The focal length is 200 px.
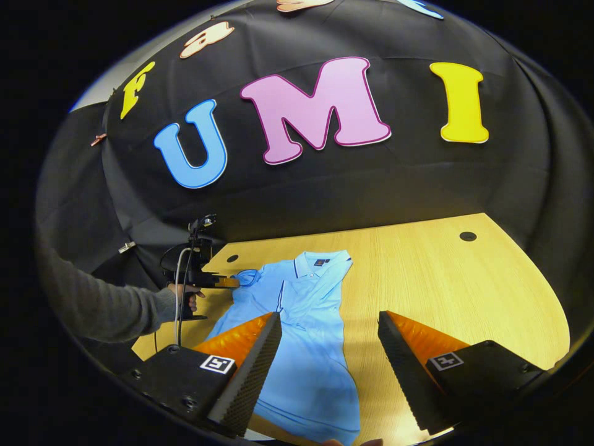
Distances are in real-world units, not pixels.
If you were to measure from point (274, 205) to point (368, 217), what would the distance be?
321 mm

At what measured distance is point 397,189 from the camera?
0.532 metres

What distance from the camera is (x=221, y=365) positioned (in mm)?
64

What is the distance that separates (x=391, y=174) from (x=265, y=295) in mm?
523

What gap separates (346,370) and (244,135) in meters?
0.674

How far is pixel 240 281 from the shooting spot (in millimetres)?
592

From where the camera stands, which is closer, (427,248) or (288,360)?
(288,360)

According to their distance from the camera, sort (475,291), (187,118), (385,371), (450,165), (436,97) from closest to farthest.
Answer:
1. (385,371)
2. (475,291)
3. (436,97)
4. (450,165)
5. (187,118)

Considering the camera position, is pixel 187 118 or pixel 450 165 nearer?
pixel 450 165

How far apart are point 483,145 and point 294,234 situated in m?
0.753

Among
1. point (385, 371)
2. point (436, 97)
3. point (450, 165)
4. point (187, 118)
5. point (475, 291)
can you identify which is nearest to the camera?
point (385, 371)

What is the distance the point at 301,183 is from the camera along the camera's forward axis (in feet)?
1.963

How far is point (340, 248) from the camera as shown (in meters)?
0.604

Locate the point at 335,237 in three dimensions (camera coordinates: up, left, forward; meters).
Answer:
(-0.058, -0.134, 0.682)

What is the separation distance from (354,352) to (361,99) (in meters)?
0.627

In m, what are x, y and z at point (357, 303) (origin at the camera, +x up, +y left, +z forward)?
(-0.193, -0.122, 0.372)

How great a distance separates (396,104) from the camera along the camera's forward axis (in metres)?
0.376

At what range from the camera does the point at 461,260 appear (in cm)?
34.5

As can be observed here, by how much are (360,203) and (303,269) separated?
29.0cm

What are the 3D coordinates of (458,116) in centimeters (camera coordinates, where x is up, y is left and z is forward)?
(33.6, -41.5, 32.5)

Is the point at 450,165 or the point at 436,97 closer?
the point at 436,97

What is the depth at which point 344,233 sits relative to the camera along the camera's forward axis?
2.277 ft

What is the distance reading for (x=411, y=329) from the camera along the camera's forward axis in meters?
0.095
